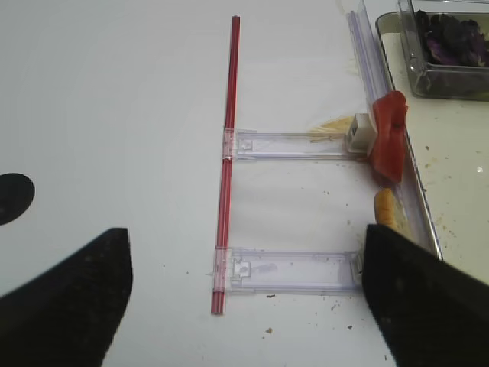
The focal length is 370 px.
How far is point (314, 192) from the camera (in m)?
0.376
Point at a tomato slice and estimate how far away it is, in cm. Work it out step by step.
Pixel: (387, 154)
Edge pixels: (385, 178), (392, 91)
Apparent size = √((392 − 385)² + (178 − 91)²) = 87 px
Physical size ≈ 8.8 cm
Distance from the camera = focal length × physical size / apparent size = 370 × 8.8 / 87 = 37.4 cm
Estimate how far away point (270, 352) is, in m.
0.298
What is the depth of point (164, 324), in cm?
31.1
